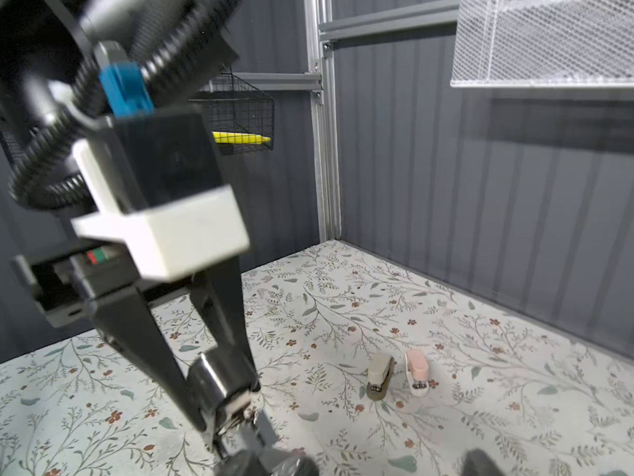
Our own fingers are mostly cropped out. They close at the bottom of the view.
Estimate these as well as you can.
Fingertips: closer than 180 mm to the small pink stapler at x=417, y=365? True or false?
false
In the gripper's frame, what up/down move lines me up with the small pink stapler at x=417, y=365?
221 mm down
